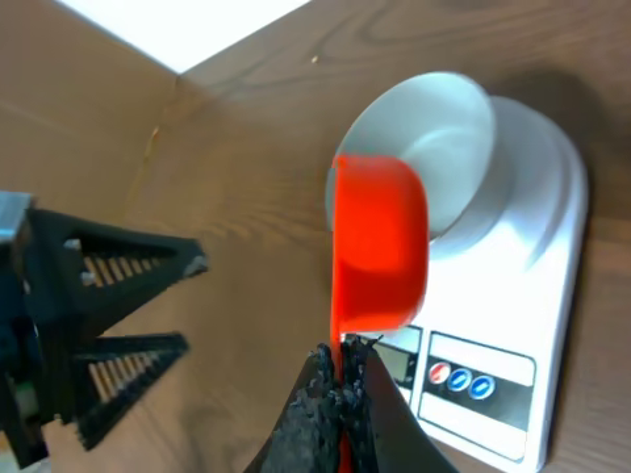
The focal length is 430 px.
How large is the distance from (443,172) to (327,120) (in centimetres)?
22.1

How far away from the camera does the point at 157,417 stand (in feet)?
1.742

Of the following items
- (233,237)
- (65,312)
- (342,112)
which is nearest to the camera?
(65,312)

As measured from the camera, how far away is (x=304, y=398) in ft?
0.253

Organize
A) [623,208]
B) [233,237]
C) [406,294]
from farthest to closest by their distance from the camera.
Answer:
[233,237] → [623,208] → [406,294]

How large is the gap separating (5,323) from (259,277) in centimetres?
30.0

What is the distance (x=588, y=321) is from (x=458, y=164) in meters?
0.117

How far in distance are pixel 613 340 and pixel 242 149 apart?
0.493 m

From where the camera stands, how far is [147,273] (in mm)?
192

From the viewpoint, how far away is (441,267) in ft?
0.846

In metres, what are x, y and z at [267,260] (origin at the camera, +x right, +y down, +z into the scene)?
(-0.051, 0.026, 0.464)

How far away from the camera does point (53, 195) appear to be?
0.813m

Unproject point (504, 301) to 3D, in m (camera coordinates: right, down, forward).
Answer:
(0.107, 0.037, 0.239)

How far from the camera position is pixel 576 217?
0.742ft

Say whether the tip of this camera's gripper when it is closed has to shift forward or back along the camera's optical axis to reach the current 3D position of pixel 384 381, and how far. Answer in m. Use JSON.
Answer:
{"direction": "back", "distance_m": 0.019}

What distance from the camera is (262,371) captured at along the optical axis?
41.2cm

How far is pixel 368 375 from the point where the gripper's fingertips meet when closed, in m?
0.020

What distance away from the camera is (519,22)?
1.050ft

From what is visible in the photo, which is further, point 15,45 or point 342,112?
point 15,45

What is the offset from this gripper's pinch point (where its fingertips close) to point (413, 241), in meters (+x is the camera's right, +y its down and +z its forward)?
(0.019, -0.033, 0.003)

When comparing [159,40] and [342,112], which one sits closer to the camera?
[342,112]

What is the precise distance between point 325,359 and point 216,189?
0.553m

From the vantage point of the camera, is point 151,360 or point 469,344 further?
point 151,360

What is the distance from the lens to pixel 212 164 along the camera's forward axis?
0.653m

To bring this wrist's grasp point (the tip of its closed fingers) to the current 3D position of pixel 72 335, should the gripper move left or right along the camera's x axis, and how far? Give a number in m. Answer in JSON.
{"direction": "left", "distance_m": 0.096}

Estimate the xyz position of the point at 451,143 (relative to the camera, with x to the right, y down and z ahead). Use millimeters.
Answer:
(90, -61, 277)

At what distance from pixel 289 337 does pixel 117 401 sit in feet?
0.571
